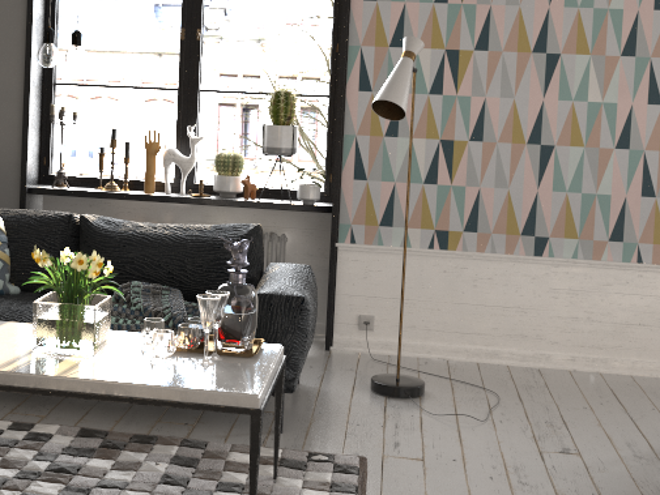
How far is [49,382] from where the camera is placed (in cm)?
358

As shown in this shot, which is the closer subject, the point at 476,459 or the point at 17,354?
the point at 17,354

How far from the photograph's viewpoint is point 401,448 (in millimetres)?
4839

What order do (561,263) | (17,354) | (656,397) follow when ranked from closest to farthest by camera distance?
(17,354) → (656,397) → (561,263)

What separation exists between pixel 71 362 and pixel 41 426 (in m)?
1.02

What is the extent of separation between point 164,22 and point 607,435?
33.5m

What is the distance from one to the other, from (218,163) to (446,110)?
4.24 feet

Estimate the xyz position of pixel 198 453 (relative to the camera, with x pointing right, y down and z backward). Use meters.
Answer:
(-0.51, 0.79, -4.50)

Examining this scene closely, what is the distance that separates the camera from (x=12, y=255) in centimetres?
540

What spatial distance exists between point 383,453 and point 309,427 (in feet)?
1.35

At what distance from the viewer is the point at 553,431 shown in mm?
5247

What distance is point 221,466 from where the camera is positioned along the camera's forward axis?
173 inches

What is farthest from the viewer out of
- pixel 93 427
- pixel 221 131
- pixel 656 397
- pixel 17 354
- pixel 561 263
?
pixel 221 131

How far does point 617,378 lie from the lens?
633 centimetres

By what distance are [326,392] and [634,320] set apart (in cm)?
183

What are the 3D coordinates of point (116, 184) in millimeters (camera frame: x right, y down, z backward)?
(-1223, -357, -6566)

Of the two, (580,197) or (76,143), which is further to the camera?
(76,143)

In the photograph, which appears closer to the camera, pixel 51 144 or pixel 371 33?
pixel 371 33

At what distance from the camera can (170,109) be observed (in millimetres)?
37431

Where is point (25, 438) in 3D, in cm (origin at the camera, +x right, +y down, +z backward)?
(-119, 75, -452)

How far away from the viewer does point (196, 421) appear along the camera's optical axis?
4987 mm

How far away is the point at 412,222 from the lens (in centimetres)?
641

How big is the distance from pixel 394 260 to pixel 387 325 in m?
0.36
